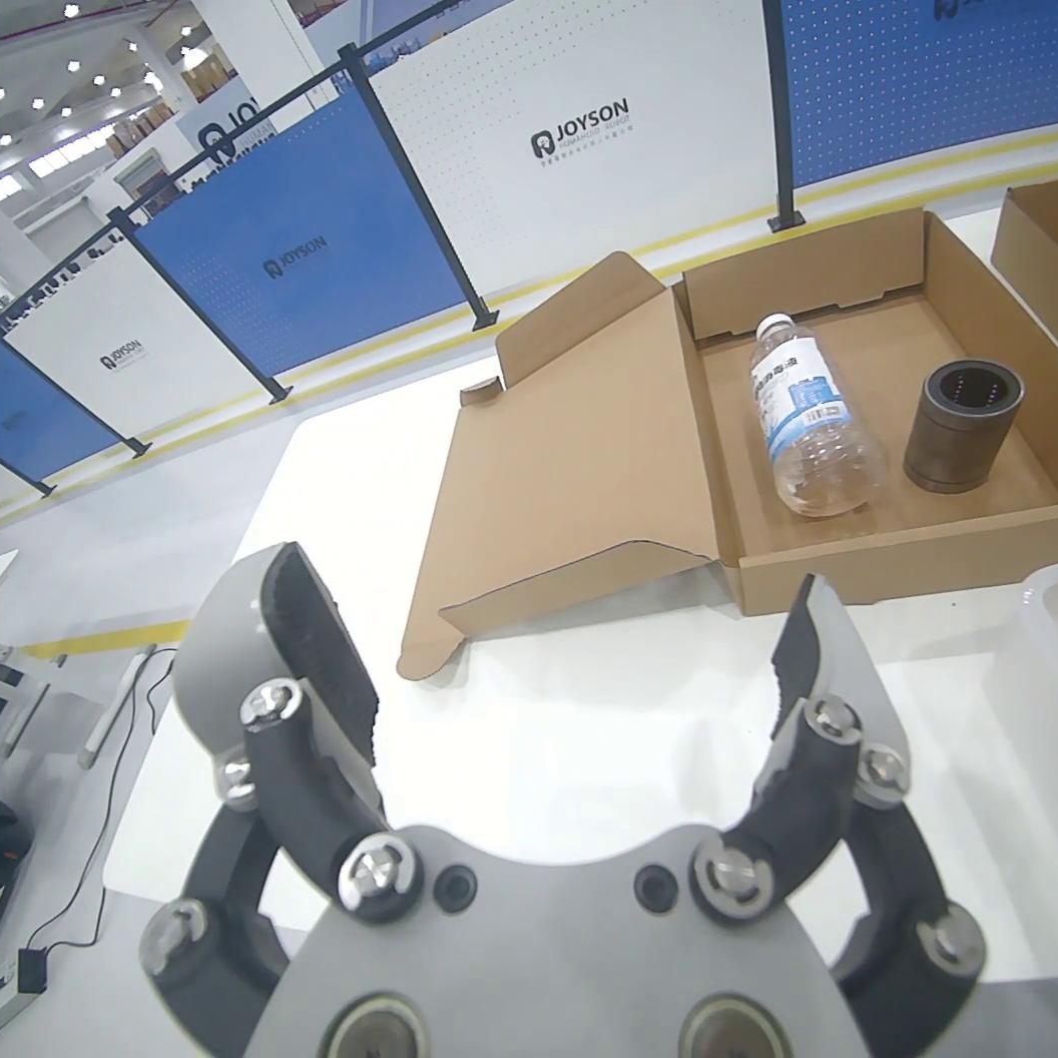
Lengthwise, the upright dark metal cylinder located at (958, 426) comes in at around 8 centimetres.
The camera is separated from the upright dark metal cylinder located at (958, 426) by 27 centimetres.
